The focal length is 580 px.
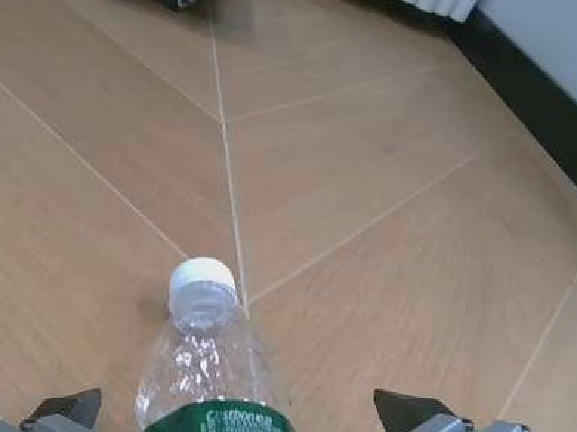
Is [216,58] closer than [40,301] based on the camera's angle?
No

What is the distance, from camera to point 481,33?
0.922 metres

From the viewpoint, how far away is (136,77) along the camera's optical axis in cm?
45.9

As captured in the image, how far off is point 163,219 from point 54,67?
0.169 m

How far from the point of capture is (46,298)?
0.844ft

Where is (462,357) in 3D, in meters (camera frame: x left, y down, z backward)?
(-0.104, 0.086, -0.359)

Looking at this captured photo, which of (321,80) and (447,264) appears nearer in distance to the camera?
(447,264)

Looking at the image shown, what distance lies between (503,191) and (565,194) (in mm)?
108

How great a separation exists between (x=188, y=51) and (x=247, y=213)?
226 mm

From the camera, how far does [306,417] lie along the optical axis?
269 mm

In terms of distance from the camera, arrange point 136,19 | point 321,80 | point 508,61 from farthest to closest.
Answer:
point 508,61
point 321,80
point 136,19

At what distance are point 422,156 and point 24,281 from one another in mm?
411

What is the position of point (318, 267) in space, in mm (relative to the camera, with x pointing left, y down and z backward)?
(-18, 33, -369)

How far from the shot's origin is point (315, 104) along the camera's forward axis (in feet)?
1.854

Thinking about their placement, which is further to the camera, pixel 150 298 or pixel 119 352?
pixel 150 298

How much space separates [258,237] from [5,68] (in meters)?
0.212

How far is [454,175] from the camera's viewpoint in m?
0.573

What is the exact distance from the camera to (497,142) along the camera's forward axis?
0.694 meters

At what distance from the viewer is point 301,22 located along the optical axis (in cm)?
73.9

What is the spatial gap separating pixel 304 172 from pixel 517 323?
0.605 feet

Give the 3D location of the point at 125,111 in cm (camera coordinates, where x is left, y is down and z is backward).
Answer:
(11.7, -7.5, -41.2)

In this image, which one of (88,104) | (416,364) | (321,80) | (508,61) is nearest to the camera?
(416,364)

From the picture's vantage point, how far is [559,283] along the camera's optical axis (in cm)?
48.9
